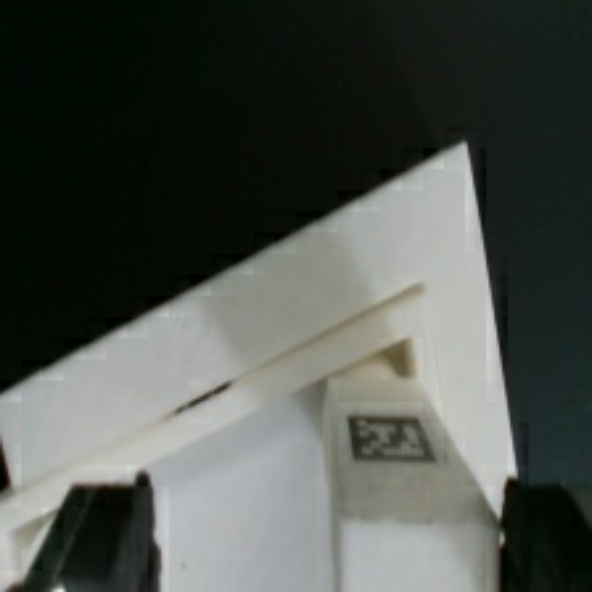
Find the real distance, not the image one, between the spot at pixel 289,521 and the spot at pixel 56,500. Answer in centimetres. Approximately 8.6 centimetres.
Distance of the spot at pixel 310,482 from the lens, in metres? Approximately 0.170 metres.
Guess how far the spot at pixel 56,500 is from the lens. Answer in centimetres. 14.9 centimetres from the camera.
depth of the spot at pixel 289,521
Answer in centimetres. I'd say 17.1 centimetres.
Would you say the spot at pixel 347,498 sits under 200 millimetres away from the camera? Yes
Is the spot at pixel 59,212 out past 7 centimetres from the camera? Yes
